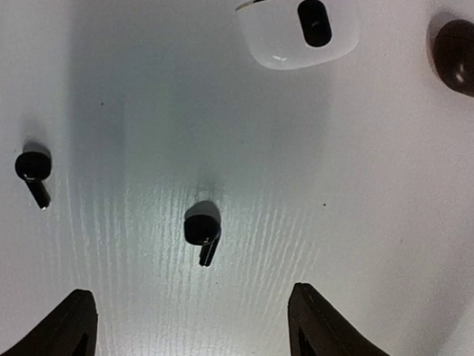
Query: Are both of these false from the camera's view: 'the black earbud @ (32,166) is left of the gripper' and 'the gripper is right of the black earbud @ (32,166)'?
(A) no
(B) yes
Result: A
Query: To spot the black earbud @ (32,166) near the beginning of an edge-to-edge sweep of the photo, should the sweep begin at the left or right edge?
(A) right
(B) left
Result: B
